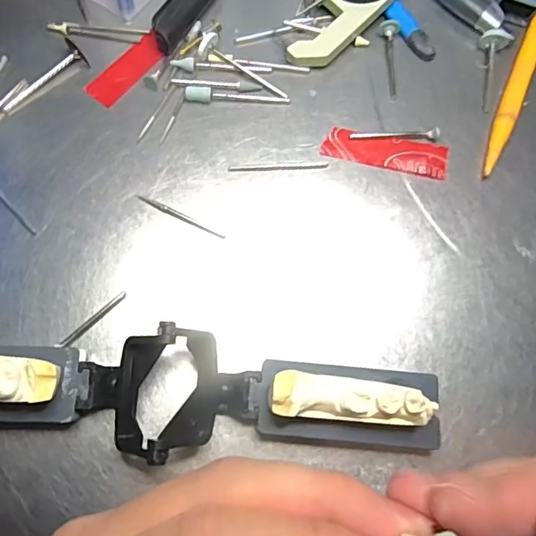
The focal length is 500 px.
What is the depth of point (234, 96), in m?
0.231
